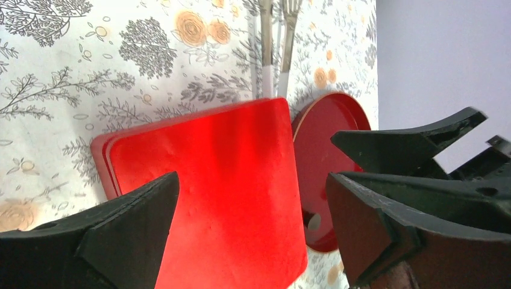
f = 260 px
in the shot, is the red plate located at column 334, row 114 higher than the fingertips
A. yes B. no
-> A
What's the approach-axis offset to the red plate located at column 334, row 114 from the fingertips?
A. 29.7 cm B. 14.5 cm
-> A
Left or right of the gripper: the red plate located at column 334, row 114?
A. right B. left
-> A
